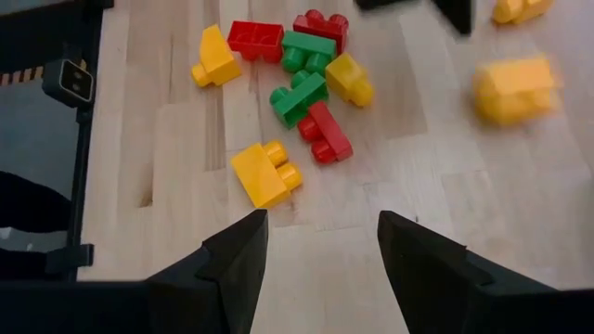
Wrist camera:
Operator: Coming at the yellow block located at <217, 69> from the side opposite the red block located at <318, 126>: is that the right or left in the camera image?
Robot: left
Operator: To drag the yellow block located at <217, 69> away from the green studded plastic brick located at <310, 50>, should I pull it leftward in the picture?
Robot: yes
